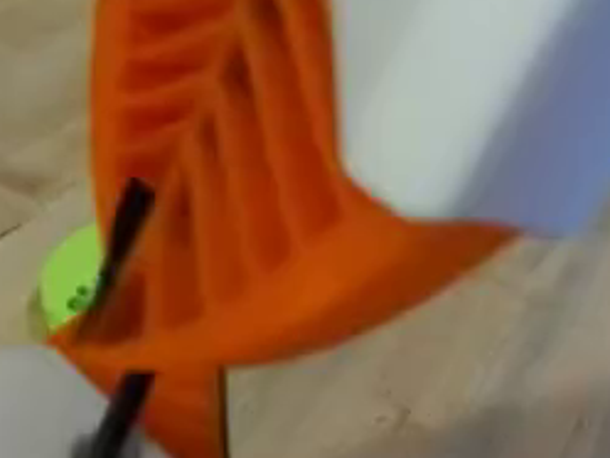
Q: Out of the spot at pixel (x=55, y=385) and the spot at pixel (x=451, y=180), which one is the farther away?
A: the spot at pixel (x=55, y=385)
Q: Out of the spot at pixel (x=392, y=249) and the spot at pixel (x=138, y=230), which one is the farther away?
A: the spot at pixel (x=138, y=230)
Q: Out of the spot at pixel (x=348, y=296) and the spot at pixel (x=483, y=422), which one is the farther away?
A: the spot at pixel (x=483, y=422)
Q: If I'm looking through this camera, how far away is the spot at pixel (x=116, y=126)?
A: approximately 6.3in
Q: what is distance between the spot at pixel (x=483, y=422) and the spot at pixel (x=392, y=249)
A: approximately 11.4in
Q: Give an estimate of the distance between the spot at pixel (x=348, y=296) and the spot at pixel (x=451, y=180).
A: approximately 1.0in
